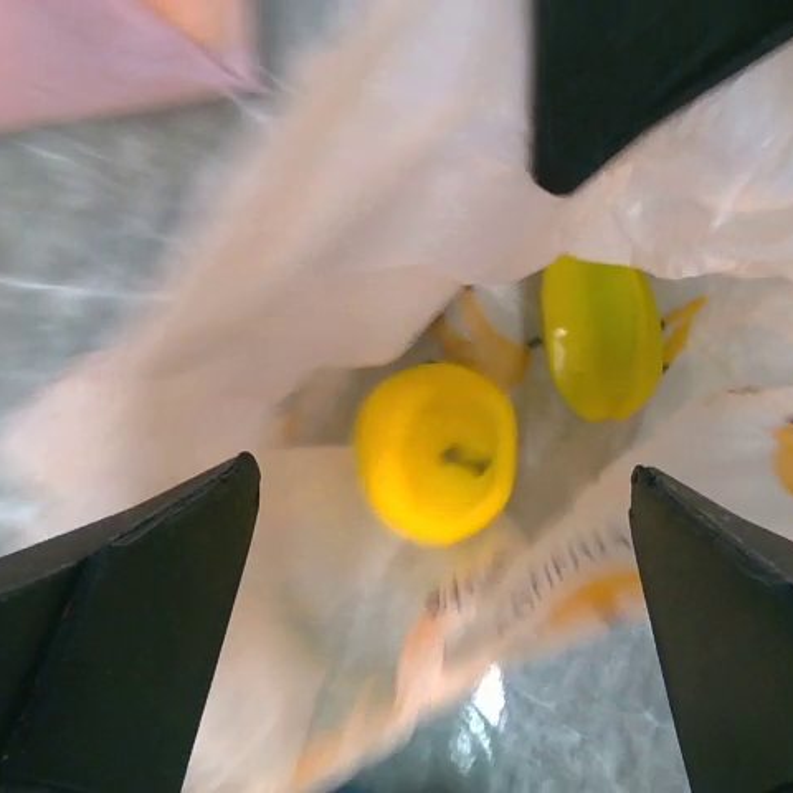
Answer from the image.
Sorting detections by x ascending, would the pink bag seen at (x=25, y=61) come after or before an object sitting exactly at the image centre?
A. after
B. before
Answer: B
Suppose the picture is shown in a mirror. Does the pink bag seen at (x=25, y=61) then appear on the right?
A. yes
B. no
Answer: A
